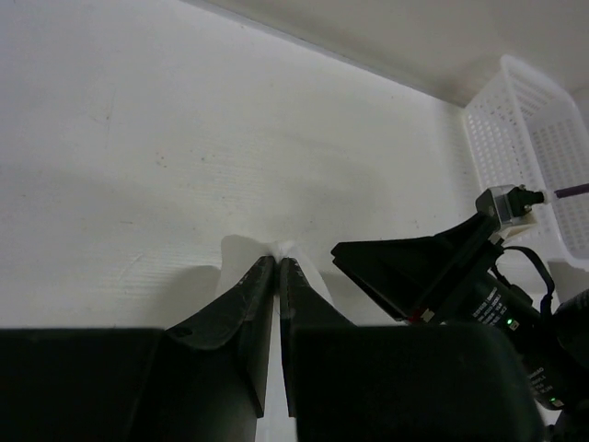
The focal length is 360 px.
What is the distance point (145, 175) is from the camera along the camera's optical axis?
1.070 ft

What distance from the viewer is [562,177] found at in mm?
670

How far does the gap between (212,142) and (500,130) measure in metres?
0.459

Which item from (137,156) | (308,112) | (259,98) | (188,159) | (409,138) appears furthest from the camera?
(409,138)

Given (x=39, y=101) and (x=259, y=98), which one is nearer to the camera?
(x=39, y=101)

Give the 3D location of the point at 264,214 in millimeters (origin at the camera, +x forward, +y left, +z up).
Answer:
(377, 24, 13)

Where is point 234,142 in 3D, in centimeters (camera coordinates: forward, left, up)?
(38.5, 5.7, 9.0)

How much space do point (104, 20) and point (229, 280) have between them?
0.934ft

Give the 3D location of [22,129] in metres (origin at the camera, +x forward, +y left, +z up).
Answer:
(0.287, 0.214, 0.078)

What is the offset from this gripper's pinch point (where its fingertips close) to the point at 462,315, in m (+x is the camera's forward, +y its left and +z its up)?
(0.118, -0.136, -0.050)

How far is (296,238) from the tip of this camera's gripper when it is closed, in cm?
23.9

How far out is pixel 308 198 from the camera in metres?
0.413

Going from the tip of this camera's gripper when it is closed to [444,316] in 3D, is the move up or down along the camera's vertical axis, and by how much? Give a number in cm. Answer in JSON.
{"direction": "down", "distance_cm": 4.8}

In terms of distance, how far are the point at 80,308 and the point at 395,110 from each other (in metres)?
0.491

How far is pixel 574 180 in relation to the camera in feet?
2.147

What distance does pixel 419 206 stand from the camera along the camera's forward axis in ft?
1.666

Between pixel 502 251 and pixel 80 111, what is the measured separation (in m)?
0.368

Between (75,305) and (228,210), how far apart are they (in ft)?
0.506

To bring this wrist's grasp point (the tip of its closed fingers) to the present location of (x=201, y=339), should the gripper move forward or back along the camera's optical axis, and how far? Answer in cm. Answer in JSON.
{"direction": "back", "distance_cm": 8.0}

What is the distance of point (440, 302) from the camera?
258mm

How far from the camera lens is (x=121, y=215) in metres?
0.305

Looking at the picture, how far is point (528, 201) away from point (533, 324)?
0.347ft

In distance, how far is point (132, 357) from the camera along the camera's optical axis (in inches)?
1.28

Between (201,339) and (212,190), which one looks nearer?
(201,339)

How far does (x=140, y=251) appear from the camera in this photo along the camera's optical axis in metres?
0.304

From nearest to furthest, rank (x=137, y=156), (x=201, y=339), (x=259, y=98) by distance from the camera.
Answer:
(x=201, y=339)
(x=137, y=156)
(x=259, y=98)

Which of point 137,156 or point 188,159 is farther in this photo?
point 188,159
